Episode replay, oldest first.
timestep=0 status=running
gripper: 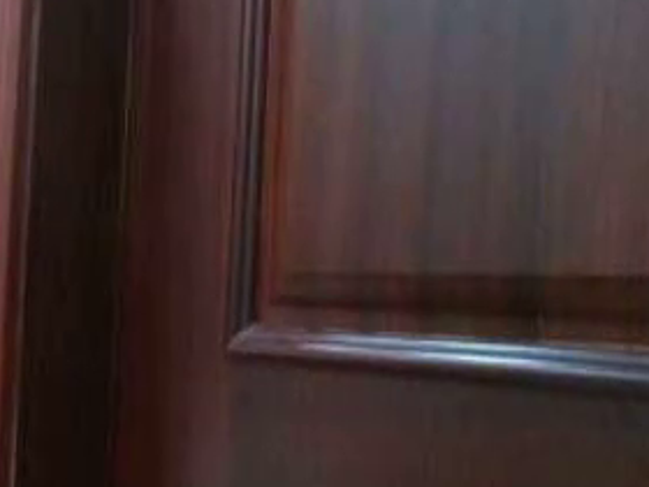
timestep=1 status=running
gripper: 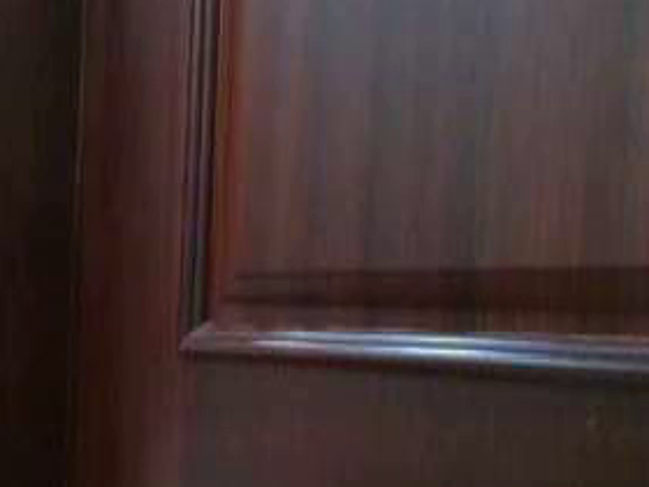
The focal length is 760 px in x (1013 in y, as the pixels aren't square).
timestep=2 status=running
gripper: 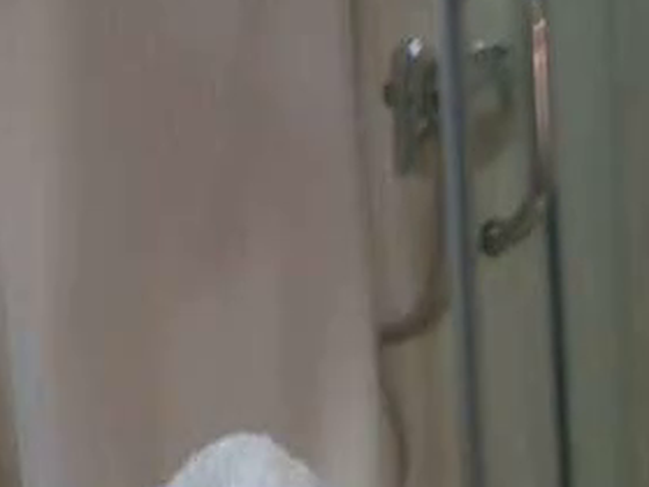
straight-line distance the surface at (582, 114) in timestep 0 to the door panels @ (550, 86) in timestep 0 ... 2.2 cm
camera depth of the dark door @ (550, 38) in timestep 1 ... 45.0 cm
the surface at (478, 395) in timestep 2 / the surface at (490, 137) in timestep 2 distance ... 12.0 cm
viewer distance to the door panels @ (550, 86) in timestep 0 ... 45.4 cm
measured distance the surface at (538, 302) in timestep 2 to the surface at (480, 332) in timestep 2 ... 3.9 cm
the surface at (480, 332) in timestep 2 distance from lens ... 48.7 cm
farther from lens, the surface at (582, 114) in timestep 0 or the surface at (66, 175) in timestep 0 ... The surface at (66, 175) in timestep 0
